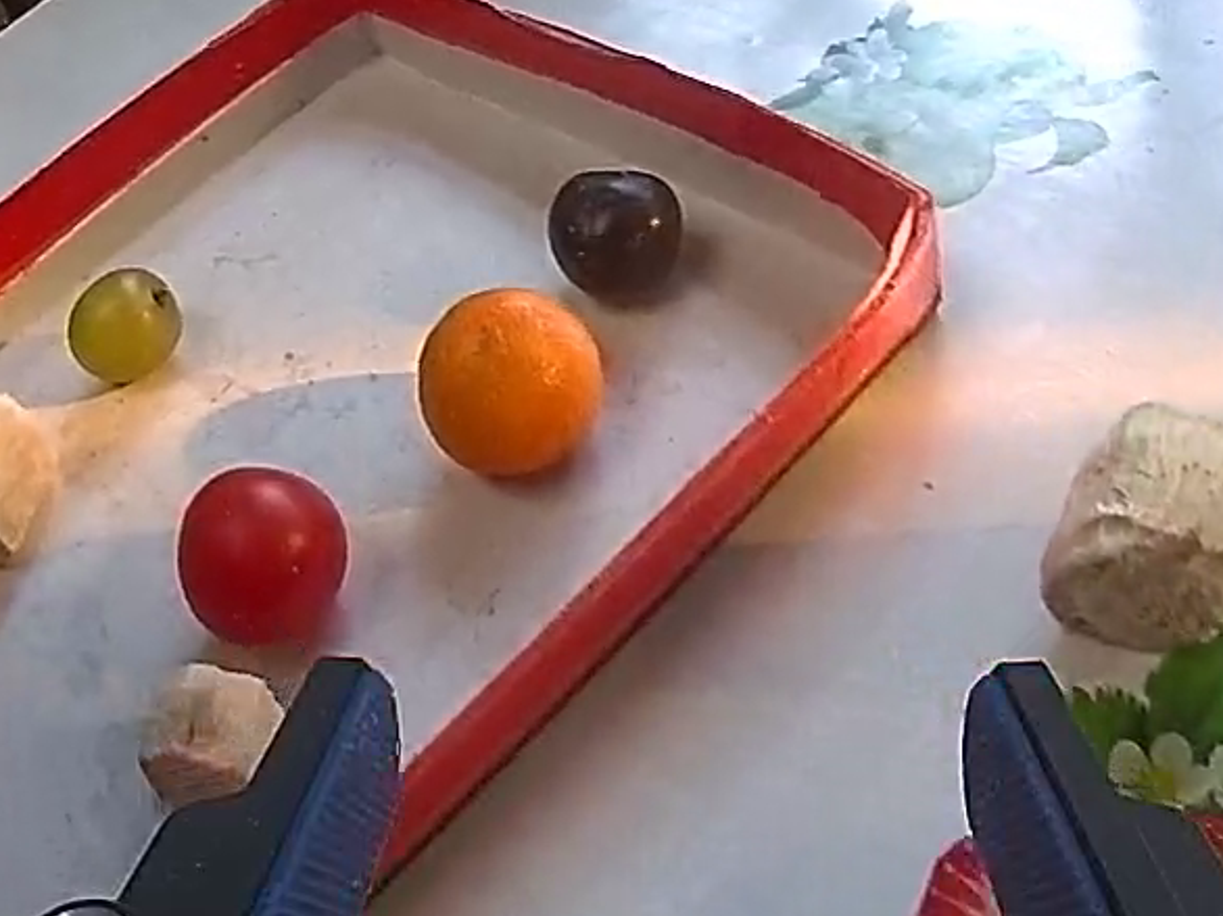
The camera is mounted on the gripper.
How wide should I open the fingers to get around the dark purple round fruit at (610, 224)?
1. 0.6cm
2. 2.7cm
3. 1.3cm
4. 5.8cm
2
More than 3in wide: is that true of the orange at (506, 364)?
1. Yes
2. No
2
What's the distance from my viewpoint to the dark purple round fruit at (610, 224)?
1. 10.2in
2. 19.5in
1
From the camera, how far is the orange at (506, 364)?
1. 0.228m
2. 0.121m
1
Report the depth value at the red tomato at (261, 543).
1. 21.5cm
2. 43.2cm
1
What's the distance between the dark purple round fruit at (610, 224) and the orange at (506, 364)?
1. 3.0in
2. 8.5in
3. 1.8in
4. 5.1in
3
